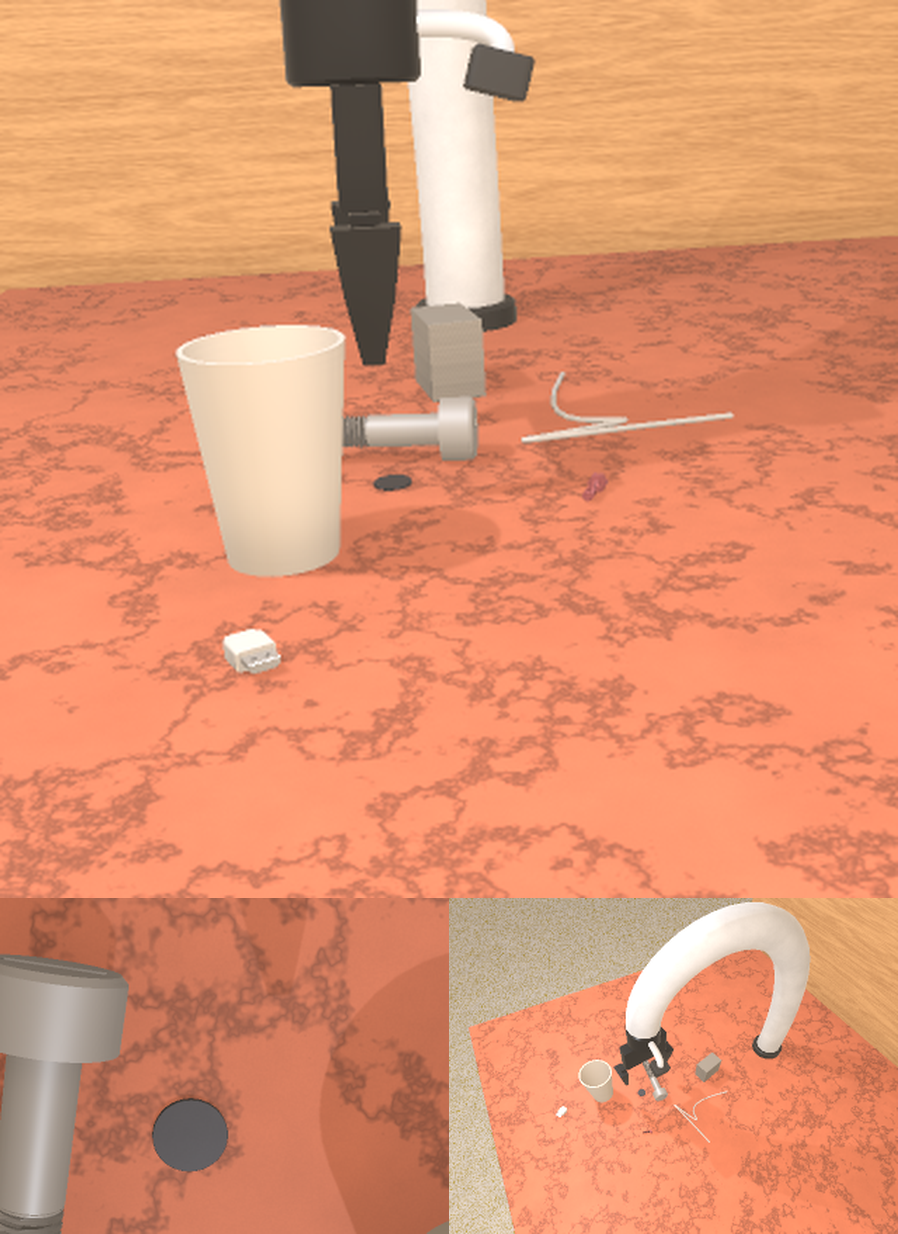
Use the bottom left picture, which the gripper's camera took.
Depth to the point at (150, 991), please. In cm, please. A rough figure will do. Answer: The depth is 21 cm.
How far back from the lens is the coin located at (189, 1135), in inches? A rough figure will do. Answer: Maybe 9 in.
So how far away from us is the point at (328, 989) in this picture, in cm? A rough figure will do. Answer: The camera is 21 cm from the point at (328, 989).
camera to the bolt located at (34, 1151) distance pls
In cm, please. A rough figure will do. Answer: That's 18 cm.
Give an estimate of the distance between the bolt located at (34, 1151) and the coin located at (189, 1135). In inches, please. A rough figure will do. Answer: About 2 in.
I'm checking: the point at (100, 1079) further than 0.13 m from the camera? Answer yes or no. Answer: yes
